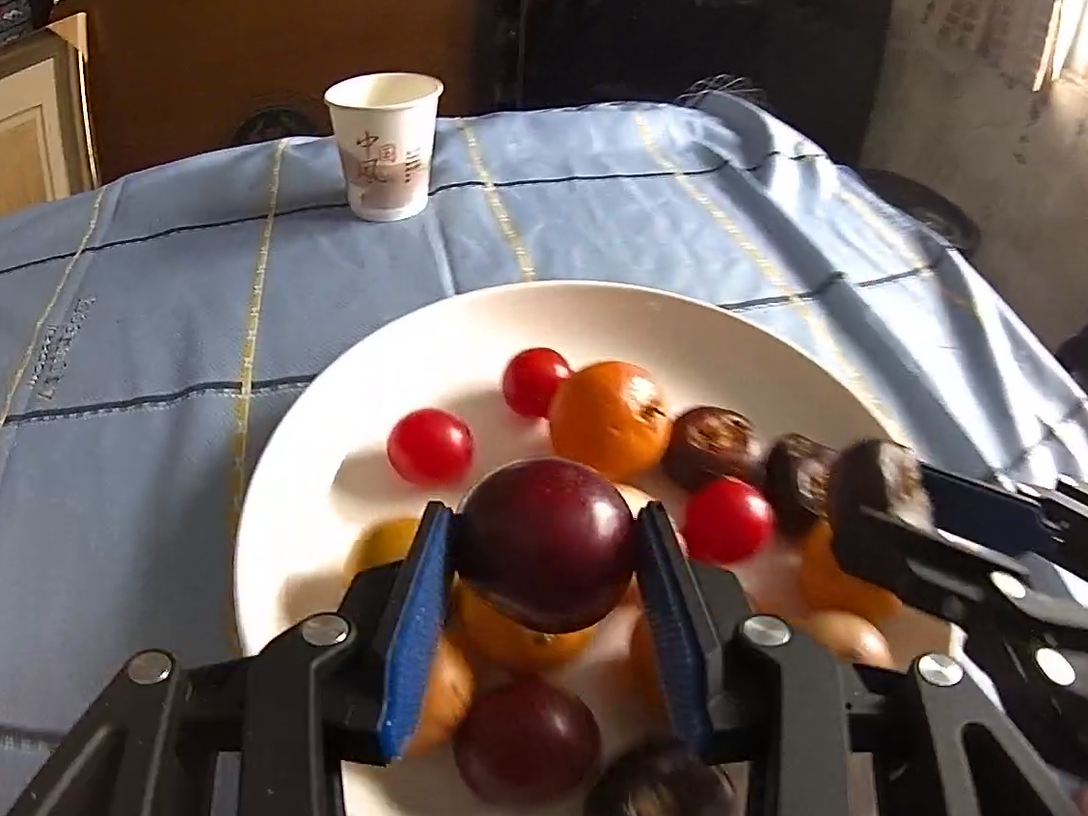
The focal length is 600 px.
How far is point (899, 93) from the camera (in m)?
1.25
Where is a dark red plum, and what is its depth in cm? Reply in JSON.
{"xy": [545, 543], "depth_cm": 10.9}
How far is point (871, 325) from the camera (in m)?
0.32
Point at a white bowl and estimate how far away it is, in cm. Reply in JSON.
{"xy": [322, 471], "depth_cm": 20.1}
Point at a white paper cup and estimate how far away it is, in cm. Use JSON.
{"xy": [386, 145], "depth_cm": 32.5}
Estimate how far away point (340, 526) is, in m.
0.20
